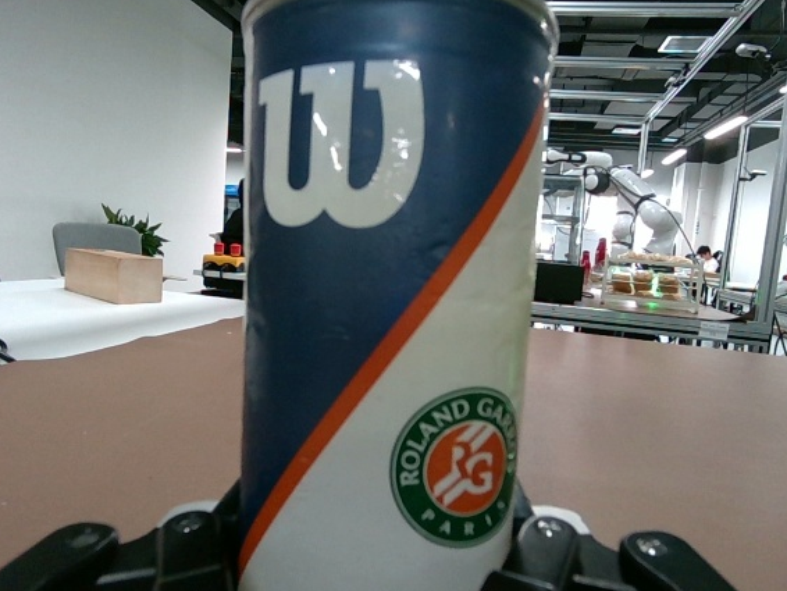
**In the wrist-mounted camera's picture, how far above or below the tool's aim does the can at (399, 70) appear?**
up 106 millimeters

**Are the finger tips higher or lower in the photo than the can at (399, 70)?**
lower

